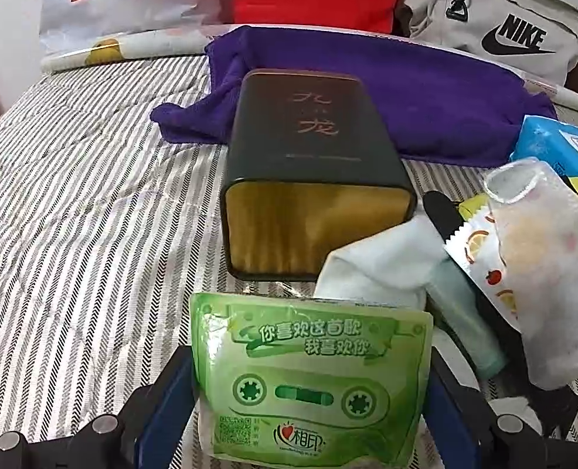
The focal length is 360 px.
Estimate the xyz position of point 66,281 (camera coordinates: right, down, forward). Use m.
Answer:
(-0.121, 0.023, 0.167)

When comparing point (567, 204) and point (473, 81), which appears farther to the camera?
point (473, 81)

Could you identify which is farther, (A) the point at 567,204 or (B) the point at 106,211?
(B) the point at 106,211

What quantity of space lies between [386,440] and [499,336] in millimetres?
84

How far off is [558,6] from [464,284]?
59.4 centimetres

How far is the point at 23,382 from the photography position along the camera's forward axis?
0.13 metres

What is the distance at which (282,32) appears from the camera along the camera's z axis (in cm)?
36.7

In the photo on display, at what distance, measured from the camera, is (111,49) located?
36.2 cm

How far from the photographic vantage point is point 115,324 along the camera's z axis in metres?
0.15

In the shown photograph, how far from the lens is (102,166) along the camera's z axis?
0.777ft

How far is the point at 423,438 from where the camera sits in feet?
0.41

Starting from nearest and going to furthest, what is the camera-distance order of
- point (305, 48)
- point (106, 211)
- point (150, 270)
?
point (150, 270) → point (106, 211) → point (305, 48)

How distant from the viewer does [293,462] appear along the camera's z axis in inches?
3.66

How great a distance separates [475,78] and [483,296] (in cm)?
36.5

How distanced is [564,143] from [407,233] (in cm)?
17.8

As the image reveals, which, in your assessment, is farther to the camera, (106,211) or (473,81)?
(473,81)

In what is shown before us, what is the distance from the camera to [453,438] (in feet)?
0.23

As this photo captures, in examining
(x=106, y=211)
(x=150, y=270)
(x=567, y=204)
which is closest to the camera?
(x=567, y=204)

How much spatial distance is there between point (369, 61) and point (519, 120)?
0.608 feet

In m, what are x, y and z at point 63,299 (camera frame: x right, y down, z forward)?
(-0.118, 0.032, 0.160)

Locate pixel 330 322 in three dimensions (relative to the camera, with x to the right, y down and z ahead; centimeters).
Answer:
(1.1, 2.4, 9.7)

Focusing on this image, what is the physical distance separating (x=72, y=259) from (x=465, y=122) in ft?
0.93

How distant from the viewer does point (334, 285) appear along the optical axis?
148 millimetres
